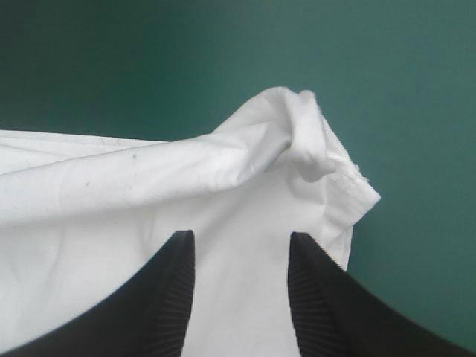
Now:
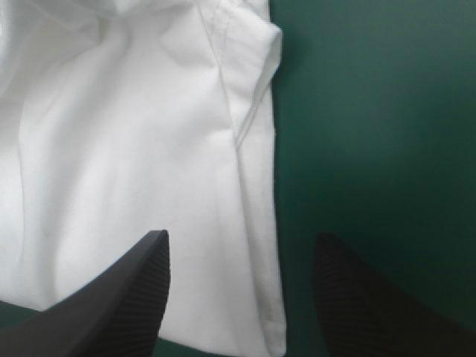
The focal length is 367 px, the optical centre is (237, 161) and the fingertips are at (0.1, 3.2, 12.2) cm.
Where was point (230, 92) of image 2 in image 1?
[327, 221]
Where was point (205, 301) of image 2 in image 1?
out of view
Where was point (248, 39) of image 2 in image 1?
[361, 198]
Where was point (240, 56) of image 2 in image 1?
[351, 205]
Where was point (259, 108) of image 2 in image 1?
[342, 234]
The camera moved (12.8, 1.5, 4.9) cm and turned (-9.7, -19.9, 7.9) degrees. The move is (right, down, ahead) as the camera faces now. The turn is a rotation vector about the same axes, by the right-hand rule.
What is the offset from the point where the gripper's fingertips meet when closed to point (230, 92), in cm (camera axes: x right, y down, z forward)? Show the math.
Same point in image 1: (327, 221)
Lens distortion: small
Without the rotation = (327, 221) rotated by (9.7, 19.9, -7.9) degrees = (484, 138)
Shift in x = 484 - 230 = 254 px
Pixels from centre = 484 - 237 = 247 px
Depth = (focal length * move right - pixels from centre * move ahead) / shift = (367 * 12.8 - 247 * 4.9) / 254 = (4697.6 - 1210.3) / 254 = 3487.3 / 254 = 13.7 cm
Right of the camera = (x - centre x) * depth / focal length = (230 - 237) * 13.7 / 367 = -0.3 cm
Down from the camera = (y - centre y) * depth / focal length = (92 - 161) * 13.7 / 367 = -2.6 cm
Offset = (right, down, depth) - fingertips = (-0.3, -2.6, 13.7) - (0.1, 3.2, 12.2) = (-0.4, -5.8, 1.5) cm
Between the fingers? no
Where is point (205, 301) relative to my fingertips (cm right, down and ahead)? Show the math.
Same point in image 1: out of view, so can't triangulate
Estimated depth: about 15.4 cm
Right of the camera = (x - centre x) * depth / focal length = (205 - 237) * 15.4 / 367 = -1.3 cm
Down from the camera = (y - centre y) * depth / focal length = (301 - 161) * 15.4 / 367 = 5.9 cm
Offset = (right, down, depth) - fingertips = (-1.3, 5.9, 15.4) - (0.1, 3.2, 12.2) = (-1.4, 2.7, 3.2) cm
Between the fingers? no
